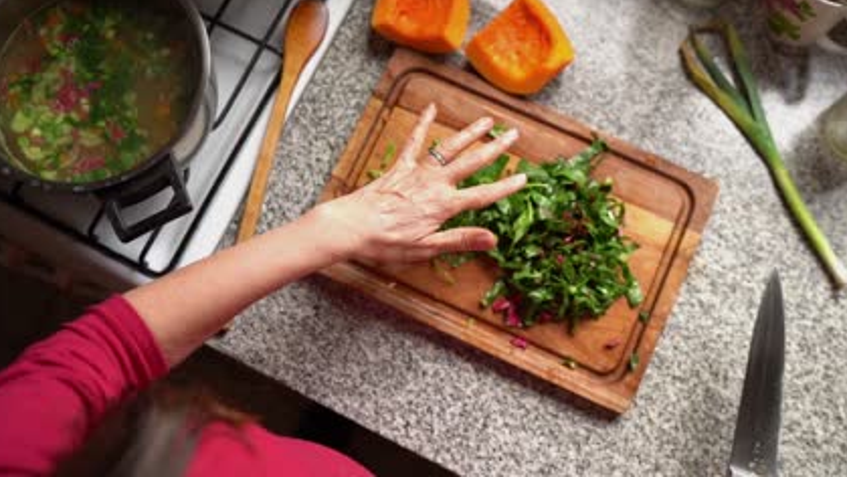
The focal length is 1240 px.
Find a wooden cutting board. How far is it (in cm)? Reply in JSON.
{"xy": [540, 140], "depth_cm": 128.0}
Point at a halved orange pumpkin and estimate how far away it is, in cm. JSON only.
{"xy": [522, 47], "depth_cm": 130.2}
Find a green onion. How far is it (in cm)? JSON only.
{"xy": [755, 128], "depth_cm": 129.7}
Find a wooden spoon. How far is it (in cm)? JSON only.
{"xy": [292, 67], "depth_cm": 126.9}
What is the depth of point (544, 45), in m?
1.288
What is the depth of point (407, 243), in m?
1.175
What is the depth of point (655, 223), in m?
1.258
